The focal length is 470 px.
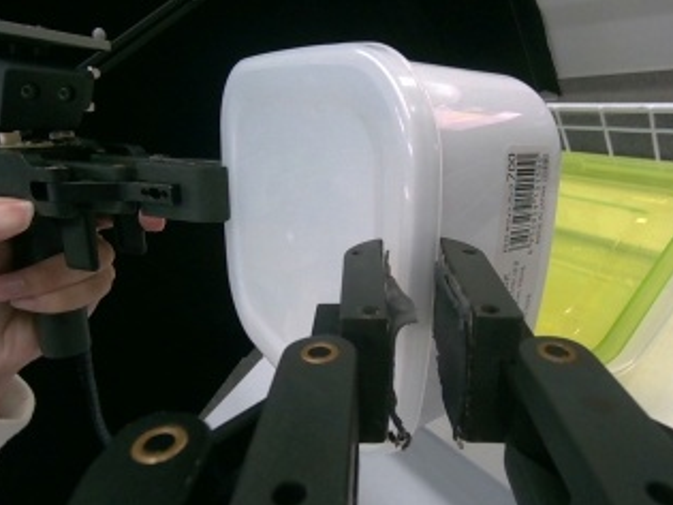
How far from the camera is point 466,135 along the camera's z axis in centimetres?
11.7

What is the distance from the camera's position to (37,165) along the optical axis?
199mm

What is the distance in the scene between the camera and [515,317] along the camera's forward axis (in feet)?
0.236

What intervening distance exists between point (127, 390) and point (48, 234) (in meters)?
1.038

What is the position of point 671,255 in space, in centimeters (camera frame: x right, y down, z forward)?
(12.1, 0.1, 15.8)

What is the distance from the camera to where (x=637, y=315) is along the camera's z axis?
151mm

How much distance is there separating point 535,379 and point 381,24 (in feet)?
4.646

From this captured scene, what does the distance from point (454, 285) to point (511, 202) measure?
6.2 centimetres

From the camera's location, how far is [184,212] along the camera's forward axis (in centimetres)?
20.0

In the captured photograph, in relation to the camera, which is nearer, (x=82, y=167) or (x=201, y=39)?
(x=82, y=167)

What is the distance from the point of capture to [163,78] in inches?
41.09

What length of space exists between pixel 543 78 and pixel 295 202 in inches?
74.24

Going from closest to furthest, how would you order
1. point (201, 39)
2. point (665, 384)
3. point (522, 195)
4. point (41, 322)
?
point (522, 195) → point (665, 384) → point (41, 322) → point (201, 39)

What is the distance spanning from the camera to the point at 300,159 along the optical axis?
163 mm

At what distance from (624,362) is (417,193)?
10.3cm

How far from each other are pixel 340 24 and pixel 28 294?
1.205 metres

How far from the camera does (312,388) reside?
6.1 cm

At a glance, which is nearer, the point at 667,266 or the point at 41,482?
the point at 667,266

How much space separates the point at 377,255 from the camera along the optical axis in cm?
9.8

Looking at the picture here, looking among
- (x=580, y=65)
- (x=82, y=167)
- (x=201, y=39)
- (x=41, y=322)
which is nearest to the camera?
(x=82, y=167)

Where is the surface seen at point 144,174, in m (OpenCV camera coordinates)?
(-0.082, -0.033, 0.204)

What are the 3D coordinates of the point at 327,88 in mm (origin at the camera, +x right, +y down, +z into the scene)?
(-2, -47, 135)

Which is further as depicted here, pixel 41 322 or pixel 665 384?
pixel 41 322
